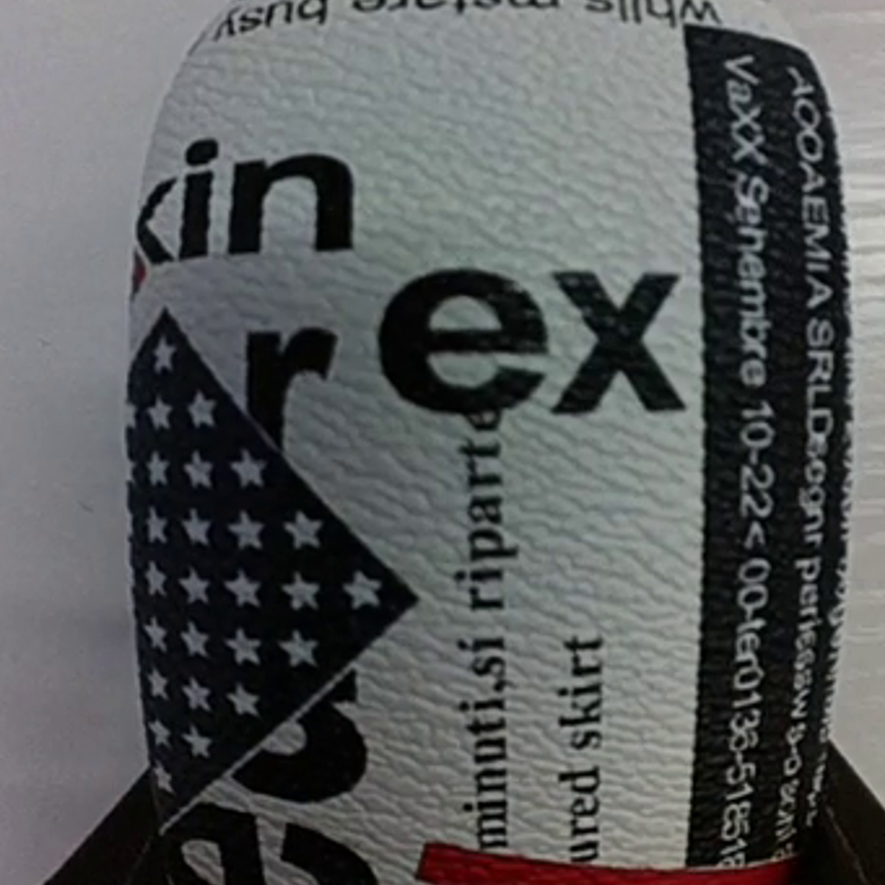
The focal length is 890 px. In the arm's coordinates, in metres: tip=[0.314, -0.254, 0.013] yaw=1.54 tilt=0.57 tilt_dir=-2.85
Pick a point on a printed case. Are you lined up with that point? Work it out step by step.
Printed case: pixel (494, 362)
Spot straight below the gripper: (492, 777)
Error right in the image ≈ 0.008 m
Error up in the image ≈ 0.047 m
Image right, in the arm's axes = (cos(yaw), sin(yaw)) = (cos(1.54), sin(1.54)) = (0.031, 1.000)
Image up, in the arm's axes = (-sin(yaw), cos(yaw)) = (-1.000, 0.031)
Move = error right · image right + error up · image up = 0.008 · (0.031, 1.000) + 0.047 · (-1.000, 0.031) = (-0.047, 0.009) m
New position = tip + move = (0.314, -0.254) + (-0.047, 0.009) = (0.267, -0.245) m
Distance to move = √((-0.047)² + 0.009²) = 0.048 m
Lined up (within 0.02 m)? 0.048 ≥ 0.02, so no
